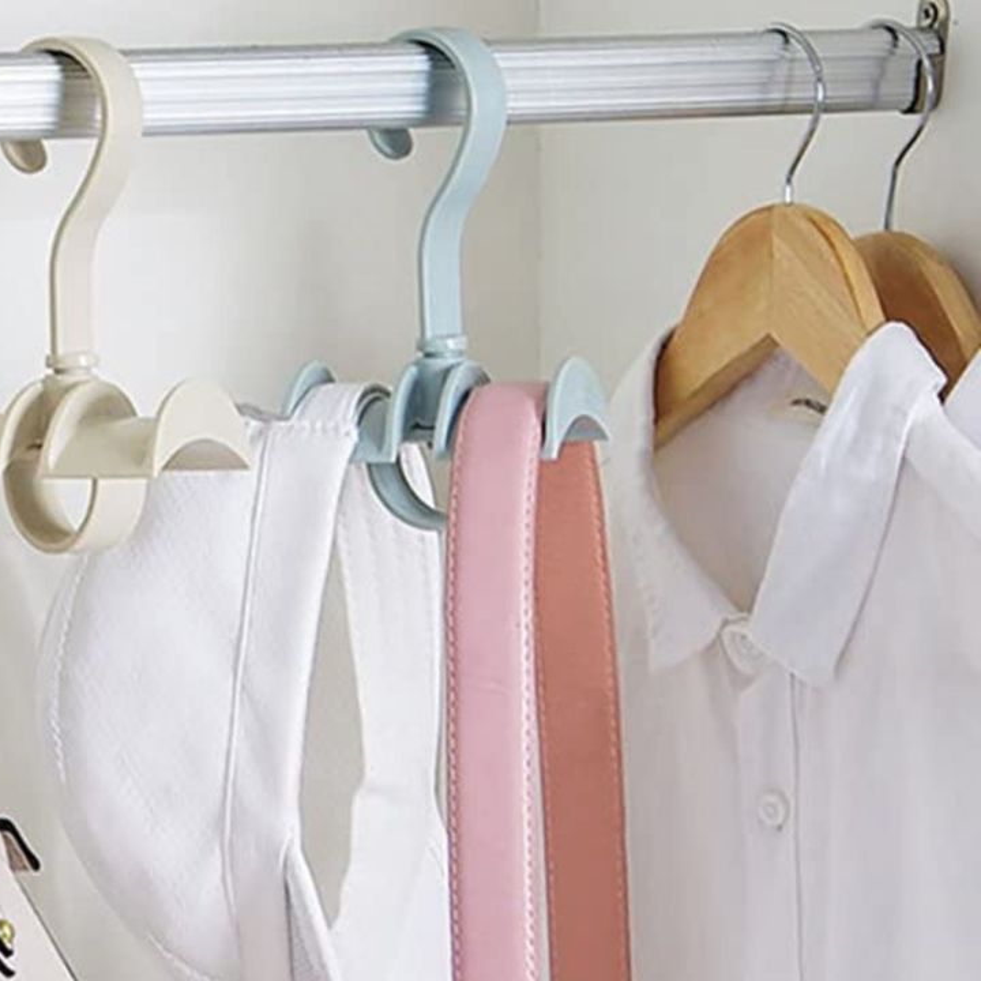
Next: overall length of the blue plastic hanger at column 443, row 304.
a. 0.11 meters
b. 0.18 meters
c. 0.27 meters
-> b.
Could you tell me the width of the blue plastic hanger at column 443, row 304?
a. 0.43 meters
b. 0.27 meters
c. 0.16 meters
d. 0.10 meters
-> d.
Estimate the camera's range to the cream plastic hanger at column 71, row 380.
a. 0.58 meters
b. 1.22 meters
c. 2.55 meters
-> b.
